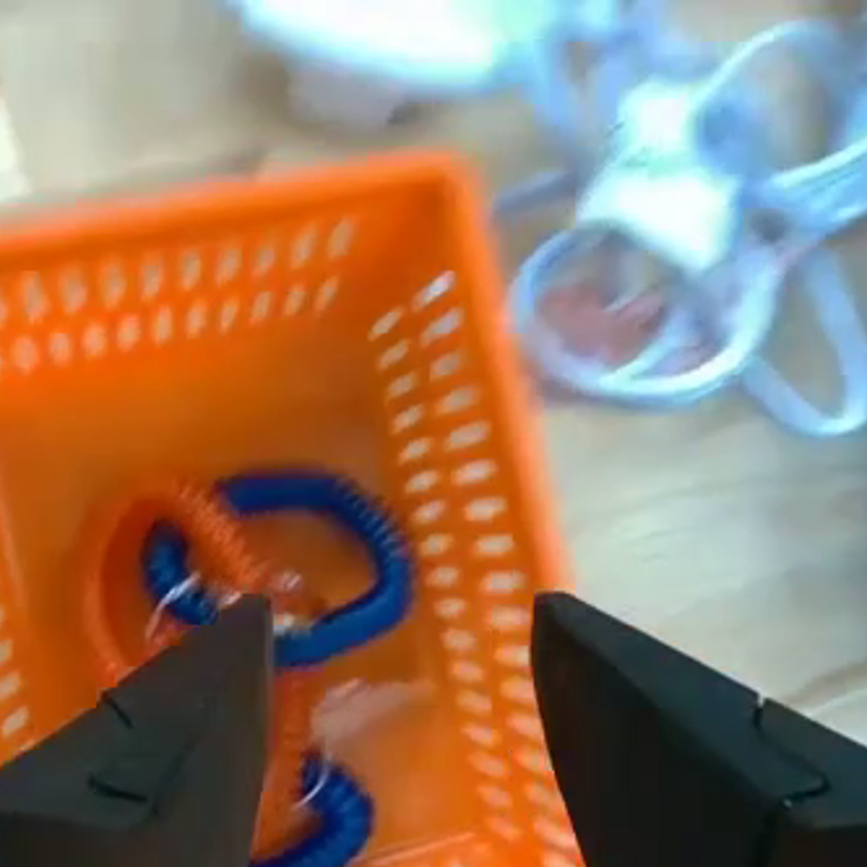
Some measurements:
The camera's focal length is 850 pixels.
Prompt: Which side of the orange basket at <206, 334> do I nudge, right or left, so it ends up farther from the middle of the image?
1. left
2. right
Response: 2.

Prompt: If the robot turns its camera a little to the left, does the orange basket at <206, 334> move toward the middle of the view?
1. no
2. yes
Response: 2.

